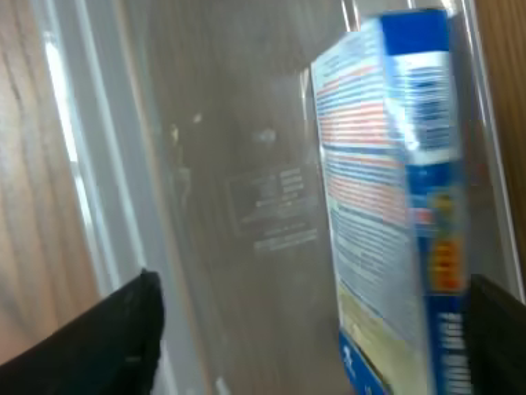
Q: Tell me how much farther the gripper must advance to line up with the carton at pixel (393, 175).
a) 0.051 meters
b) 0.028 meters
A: a
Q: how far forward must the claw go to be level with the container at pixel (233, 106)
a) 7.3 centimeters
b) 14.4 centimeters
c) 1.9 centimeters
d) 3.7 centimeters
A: b
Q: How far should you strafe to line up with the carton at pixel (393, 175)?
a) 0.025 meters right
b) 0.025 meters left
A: a
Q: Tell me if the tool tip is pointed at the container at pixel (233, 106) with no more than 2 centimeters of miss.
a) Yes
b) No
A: b
